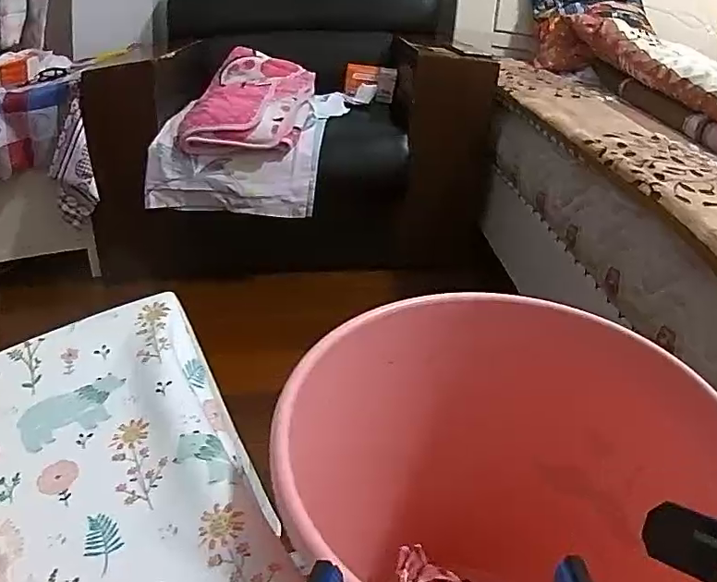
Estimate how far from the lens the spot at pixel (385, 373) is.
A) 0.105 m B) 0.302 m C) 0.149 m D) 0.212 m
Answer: B
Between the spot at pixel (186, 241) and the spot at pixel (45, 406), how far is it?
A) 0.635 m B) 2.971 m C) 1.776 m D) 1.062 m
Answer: D
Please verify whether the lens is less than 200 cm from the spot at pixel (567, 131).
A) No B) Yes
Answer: B
